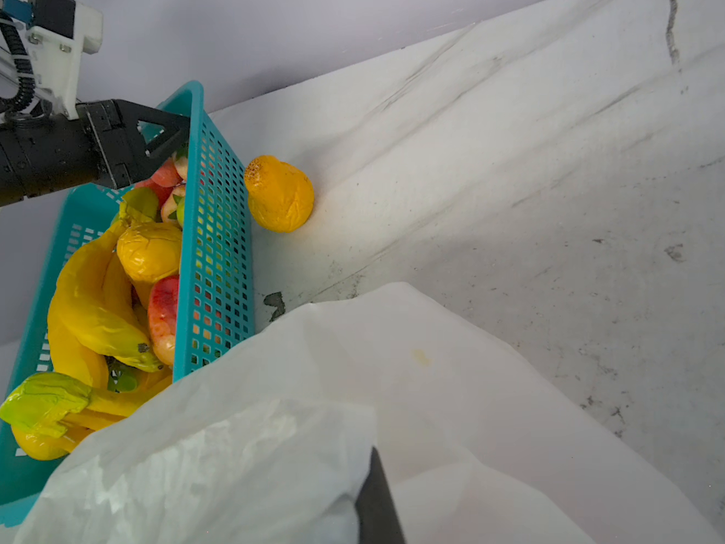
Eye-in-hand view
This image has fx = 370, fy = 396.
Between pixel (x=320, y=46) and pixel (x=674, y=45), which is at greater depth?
Looks like pixel (x=320, y=46).
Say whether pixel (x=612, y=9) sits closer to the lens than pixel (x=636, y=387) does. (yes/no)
No
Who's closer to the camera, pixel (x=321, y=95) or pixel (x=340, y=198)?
It's pixel (x=340, y=198).
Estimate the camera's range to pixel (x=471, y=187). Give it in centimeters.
29.4 cm from the camera.
